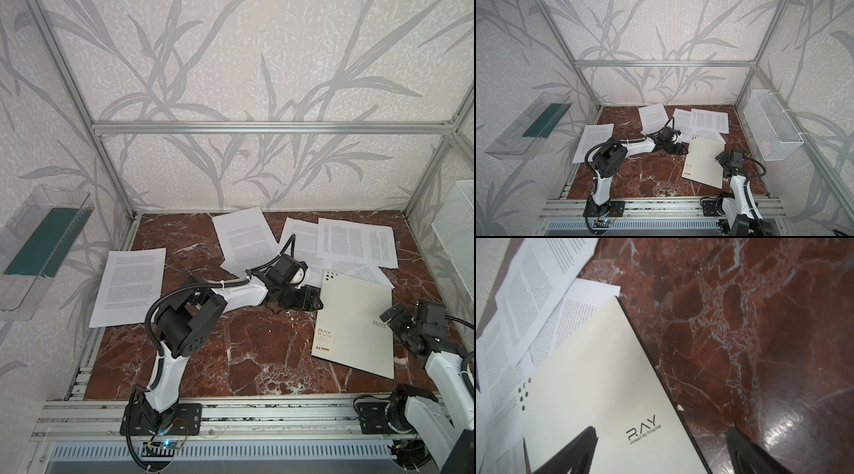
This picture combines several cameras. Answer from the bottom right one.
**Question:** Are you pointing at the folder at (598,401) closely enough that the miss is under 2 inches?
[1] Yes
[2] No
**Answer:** 2

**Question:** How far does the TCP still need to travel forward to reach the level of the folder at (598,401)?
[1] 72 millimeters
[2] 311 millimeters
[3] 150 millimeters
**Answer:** 1

